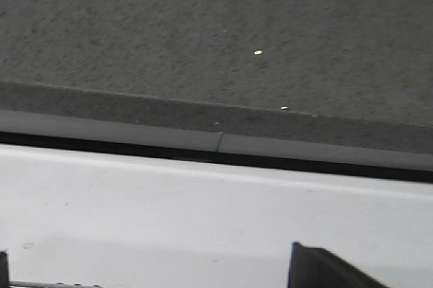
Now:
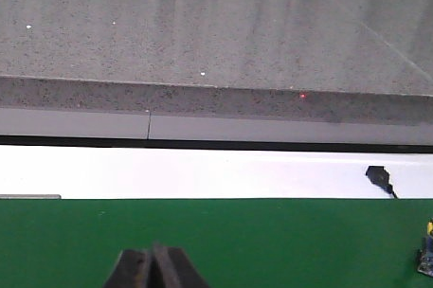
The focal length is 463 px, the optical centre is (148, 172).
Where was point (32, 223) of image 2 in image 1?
out of view
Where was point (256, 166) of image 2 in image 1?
[346, 203]
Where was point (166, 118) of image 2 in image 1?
[243, 138]
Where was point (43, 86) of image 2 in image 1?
[96, 101]
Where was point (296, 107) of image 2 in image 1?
[415, 144]
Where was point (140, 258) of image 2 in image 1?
on the gripper
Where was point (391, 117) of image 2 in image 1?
out of view
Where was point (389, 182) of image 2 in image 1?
out of view
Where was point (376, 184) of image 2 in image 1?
out of view
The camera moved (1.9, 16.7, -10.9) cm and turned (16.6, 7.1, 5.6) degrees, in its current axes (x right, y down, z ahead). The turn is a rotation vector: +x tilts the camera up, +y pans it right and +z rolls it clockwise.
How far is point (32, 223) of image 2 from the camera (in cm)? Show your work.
In image 1: out of view, so can't triangulate
Estimated depth: about 38.9 cm
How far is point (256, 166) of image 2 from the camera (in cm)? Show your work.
In image 1: (346, 203)
Lens distortion: small
Without the rotation = (346, 203) rotated by (-16.6, -7.1, -5.6) degrees = (299, 322)
Parallax in y = 322 - 166 = 156 px
Pixels from centre = 322 - 172 = 150 px
Depth = (focal length * move down - pixels from centre * move ahead) / parallax = (463 * 16.7 - 150 * (-10.9)) / 156 = (7732.1 - (-1635)) / 156 = 9367.1 / 156 = 60.0 cm
